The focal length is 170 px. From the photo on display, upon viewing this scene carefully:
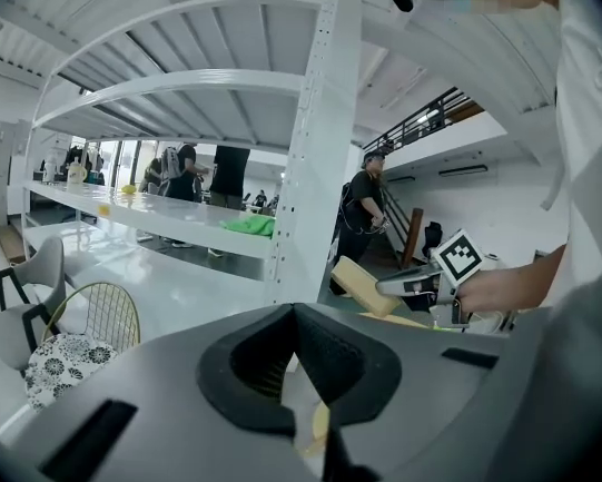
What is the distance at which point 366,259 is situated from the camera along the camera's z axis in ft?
10.434

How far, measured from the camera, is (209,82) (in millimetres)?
294

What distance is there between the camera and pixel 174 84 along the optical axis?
0.907 feet

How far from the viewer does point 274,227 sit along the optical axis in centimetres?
39.4

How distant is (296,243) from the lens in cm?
87.9

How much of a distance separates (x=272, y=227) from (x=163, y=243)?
2.397 metres

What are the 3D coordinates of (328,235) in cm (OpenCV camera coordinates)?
(14.6, -2.8, 87.8)

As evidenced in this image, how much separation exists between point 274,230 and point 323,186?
1.729 feet

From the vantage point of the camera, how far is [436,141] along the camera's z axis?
240.2cm

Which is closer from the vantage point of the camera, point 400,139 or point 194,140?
point 194,140

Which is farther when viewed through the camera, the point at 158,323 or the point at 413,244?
the point at 413,244

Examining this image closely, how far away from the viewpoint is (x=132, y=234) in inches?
71.72

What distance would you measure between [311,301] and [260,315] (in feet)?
3.021

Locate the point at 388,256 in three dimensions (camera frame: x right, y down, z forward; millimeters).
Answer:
(1931, 365, 3518)

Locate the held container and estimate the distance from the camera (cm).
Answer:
(366, 288), 34.2 cm

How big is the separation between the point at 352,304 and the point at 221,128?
5.920 ft

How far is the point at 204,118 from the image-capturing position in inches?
22.17

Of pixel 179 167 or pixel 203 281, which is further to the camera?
pixel 179 167
